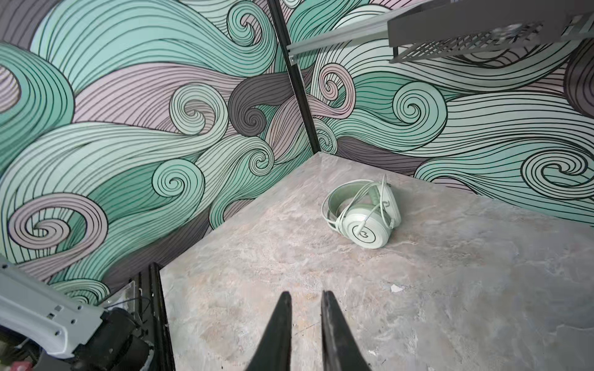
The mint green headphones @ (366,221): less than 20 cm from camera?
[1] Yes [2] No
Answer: [2]
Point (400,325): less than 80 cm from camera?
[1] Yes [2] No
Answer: [1]
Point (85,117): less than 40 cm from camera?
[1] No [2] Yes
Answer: [1]
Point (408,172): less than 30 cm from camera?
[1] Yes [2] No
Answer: [2]
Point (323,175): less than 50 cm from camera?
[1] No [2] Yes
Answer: [1]
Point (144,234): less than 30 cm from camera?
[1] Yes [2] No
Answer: [2]
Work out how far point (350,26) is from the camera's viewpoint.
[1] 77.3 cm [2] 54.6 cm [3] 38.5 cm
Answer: [2]
